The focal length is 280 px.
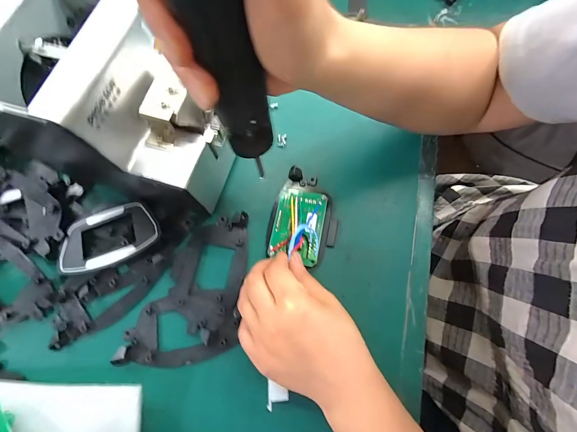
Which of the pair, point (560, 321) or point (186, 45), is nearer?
point (186, 45)

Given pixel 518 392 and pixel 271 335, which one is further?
pixel 518 392

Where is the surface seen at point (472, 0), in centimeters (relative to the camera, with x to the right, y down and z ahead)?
(25.2, -29.7, 38.6)

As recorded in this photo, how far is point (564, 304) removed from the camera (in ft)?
0.71

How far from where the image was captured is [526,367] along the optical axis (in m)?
0.24

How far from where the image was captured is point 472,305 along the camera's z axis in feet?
1.10

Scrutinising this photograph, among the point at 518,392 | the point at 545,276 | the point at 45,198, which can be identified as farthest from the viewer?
the point at 45,198

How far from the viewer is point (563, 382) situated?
20.2cm

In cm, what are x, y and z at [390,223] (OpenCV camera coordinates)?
(10.7, 0.8, 29.3)

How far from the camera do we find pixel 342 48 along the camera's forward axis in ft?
0.50

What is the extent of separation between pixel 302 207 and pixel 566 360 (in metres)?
0.24

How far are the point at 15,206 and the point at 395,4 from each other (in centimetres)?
54.4

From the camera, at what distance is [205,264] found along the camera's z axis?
0.936 feet

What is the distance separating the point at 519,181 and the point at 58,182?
2.057 ft

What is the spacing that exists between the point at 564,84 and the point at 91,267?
1.382 feet

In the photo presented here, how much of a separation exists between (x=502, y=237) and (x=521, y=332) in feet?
0.29

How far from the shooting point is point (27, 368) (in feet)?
0.87

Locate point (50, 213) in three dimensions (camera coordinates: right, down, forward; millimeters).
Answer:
(-247, -3, 292)

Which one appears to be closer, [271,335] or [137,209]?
[271,335]

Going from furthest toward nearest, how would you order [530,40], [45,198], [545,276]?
[45,198] → [545,276] → [530,40]

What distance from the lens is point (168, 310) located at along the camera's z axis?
0.27 meters

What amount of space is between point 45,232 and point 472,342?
1.585 feet

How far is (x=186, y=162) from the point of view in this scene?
237 mm
